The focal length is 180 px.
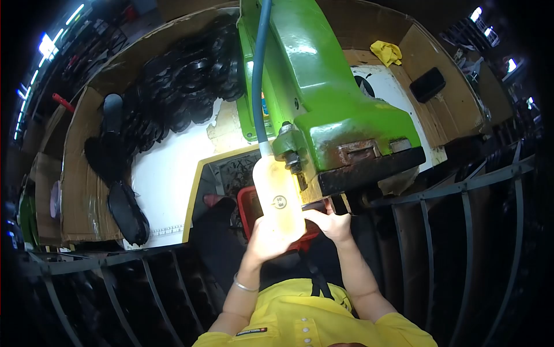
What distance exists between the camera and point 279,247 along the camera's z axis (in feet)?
0.949

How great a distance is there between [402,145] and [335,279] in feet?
1.603

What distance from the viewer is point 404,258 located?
0.739 metres

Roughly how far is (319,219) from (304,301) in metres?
0.211

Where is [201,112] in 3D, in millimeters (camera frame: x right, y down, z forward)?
(-221, -189, 452)

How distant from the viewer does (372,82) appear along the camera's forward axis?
51.6 cm

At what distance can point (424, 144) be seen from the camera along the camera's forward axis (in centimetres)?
46.3

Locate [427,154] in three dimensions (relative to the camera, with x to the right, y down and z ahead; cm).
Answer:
(53.0, -8.2, 45.7)

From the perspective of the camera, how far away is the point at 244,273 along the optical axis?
31.4 cm

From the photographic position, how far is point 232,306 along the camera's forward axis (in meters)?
0.326

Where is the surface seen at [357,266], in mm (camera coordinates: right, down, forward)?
(170, 187, 319)

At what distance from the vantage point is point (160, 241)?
0.403 m

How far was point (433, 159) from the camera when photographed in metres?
0.453

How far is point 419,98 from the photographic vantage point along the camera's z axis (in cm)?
50.2
